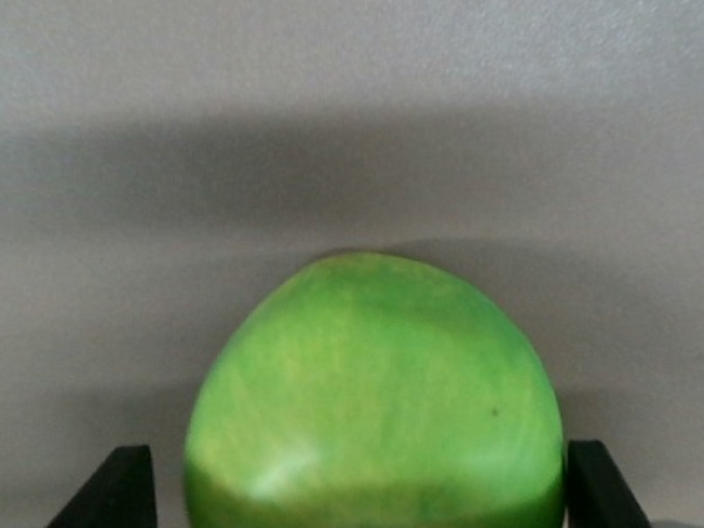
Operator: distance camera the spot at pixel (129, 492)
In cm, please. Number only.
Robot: 14.5
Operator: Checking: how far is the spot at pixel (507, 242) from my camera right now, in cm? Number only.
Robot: 17.1
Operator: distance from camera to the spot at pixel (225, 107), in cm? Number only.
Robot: 17.1
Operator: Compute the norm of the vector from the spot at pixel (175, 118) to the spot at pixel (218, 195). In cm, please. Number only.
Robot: 2.1
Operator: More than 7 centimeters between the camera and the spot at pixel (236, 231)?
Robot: Yes
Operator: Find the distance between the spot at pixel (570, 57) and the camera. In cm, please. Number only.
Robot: 15.7
